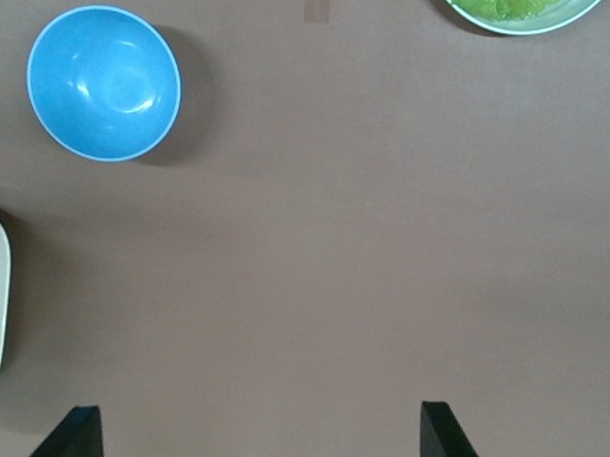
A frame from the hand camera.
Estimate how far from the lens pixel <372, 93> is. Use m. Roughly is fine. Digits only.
0.52
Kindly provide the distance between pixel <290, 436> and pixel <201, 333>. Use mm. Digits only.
166
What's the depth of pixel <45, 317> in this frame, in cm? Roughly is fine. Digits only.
58
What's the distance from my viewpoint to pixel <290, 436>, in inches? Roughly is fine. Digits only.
25
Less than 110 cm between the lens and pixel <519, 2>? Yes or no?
Yes.
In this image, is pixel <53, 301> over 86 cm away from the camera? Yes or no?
No.
